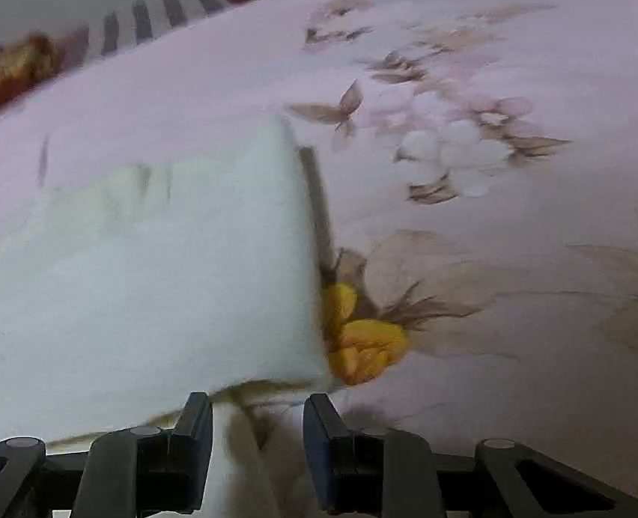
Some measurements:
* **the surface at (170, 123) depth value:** 0.348m.
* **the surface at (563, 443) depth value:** 0.157m.
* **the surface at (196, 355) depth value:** 0.204m.
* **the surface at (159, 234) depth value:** 0.260m.
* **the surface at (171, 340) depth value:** 0.212m.
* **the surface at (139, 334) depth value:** 0.217m.
